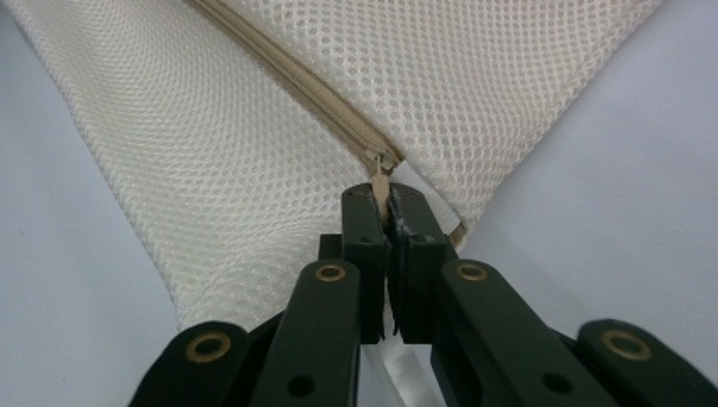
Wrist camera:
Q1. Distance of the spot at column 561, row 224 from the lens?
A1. 12 centimetres.

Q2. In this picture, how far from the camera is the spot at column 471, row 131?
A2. 10 centimetres.

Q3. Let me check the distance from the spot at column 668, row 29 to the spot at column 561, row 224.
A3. 10 centimetres.

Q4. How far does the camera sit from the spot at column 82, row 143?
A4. 18 centimetres.

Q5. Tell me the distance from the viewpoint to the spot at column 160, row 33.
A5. 19 centimetres.

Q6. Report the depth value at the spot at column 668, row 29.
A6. 15 centimetres.

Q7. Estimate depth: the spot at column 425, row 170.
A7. 10 centimetres.

